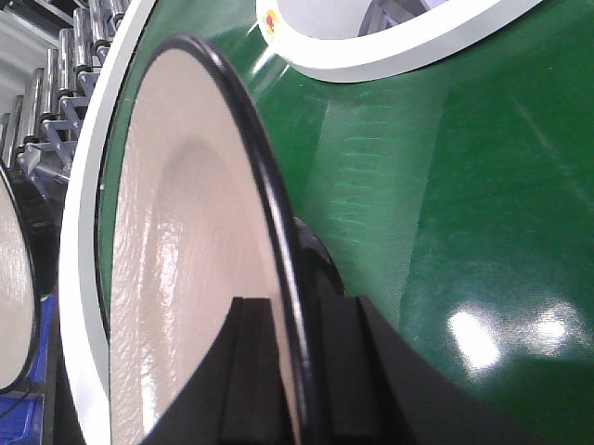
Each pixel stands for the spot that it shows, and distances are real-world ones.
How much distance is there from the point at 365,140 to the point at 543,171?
194mm

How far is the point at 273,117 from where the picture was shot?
0.658 meters

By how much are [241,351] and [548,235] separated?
33.2 cm

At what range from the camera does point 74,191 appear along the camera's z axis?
941mm

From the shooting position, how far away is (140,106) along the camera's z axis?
220 mm

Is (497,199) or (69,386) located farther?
(69,386)

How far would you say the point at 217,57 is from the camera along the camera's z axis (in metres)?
0.129

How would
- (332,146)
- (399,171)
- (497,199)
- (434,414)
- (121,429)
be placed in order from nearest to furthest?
(434,414), (121,429), (497,199), (399,171), (332,146)

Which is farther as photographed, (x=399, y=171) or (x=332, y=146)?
(x=332, y=146)

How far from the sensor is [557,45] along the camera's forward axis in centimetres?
41.7

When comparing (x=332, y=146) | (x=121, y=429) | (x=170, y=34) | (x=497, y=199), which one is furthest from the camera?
(x=170, y=34)

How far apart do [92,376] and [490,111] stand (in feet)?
1.886

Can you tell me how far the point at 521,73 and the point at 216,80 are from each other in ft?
1.299

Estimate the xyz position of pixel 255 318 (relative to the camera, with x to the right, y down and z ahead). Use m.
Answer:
(-0.009, 0.025, 0.104)

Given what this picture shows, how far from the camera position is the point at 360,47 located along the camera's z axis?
0.531 meters

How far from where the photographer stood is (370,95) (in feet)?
1.782

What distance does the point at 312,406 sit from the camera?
8.1 cm

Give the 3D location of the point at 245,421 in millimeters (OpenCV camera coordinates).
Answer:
(-8, 35, 76)

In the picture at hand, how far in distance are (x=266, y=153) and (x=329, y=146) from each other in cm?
45.3

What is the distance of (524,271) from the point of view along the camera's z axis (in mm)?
354

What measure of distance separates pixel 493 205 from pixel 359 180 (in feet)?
0.489

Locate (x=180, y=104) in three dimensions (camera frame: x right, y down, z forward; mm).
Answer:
(-43, -38, 172)

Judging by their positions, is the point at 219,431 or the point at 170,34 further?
the point at 170,34
